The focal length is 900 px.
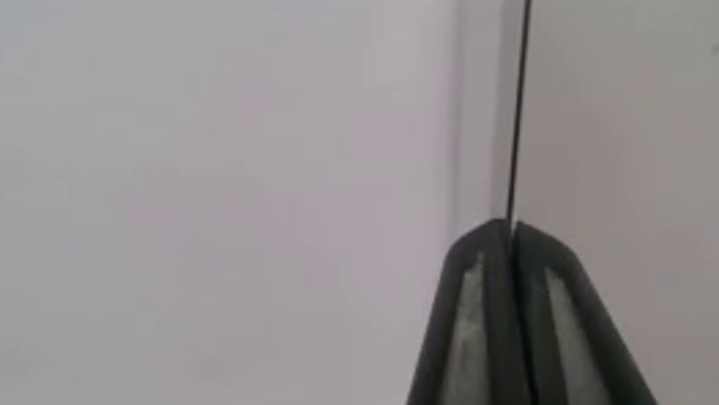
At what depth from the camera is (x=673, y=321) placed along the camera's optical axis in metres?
0.54

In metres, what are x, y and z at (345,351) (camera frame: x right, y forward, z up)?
(-0.017, 1.025, -0.174)

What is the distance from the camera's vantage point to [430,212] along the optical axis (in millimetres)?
887

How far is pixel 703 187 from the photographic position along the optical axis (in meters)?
0.47

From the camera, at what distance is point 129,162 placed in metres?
0.86

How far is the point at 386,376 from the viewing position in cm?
104.6

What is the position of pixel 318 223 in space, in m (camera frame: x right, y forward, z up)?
(-0.041, 0.901, -0.022)

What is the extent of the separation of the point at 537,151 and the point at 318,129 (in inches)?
15.58

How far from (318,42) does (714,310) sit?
40.5 centimetres

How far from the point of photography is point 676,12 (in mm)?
407

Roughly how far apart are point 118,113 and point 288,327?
309 mm

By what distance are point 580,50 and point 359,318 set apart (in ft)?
2.01

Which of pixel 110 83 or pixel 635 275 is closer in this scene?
pixel 635 275

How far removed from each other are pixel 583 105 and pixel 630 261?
0.385ft

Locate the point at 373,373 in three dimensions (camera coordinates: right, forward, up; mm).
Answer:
(15, 1049, -205)

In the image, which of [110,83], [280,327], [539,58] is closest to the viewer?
[539,58]

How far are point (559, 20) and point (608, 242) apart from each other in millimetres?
147

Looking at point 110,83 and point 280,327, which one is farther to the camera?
point 280,327

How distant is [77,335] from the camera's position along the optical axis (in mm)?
1018

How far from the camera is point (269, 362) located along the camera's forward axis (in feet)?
3.41

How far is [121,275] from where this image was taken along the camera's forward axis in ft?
3.14

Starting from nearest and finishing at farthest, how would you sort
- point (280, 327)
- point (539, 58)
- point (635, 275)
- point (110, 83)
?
point (539, 58)
point (635, 275)
point (110, 83)
point (280, 327)
